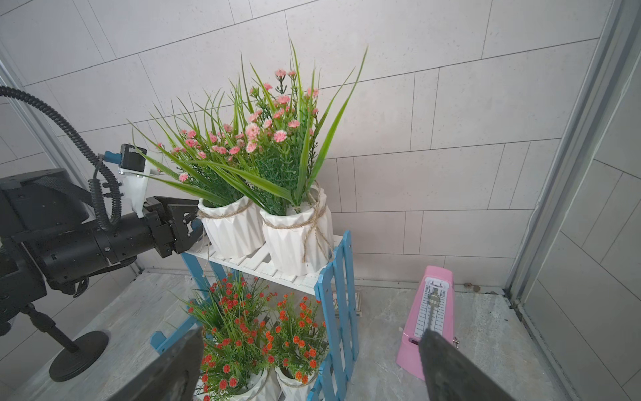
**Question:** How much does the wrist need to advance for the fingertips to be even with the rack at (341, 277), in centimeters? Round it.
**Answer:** approx. 18 centimeters

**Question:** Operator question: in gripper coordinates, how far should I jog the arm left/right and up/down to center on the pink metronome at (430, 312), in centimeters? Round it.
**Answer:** right 19 centimeters, down 22 centimeters

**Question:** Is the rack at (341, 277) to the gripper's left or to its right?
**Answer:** right

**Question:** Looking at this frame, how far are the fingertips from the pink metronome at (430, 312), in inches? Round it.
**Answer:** approx. 14 inches

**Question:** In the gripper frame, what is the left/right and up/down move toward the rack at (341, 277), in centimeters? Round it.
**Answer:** right 4 centimeters, down 14 centimeters

